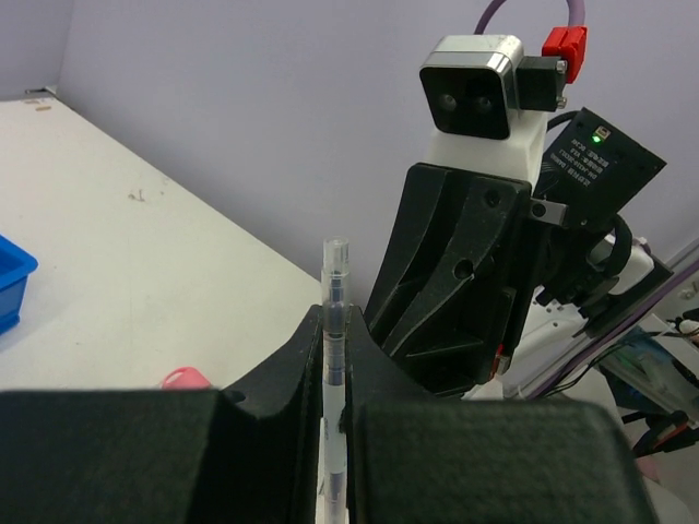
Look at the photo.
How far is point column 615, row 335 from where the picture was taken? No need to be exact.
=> 64 cm
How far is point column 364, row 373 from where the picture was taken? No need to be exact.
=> 9 cm
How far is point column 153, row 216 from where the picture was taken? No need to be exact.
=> 65 cm
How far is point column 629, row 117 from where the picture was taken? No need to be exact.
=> 57 cm
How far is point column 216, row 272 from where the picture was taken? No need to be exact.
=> 64 cm
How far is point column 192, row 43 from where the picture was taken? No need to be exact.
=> 69 cm
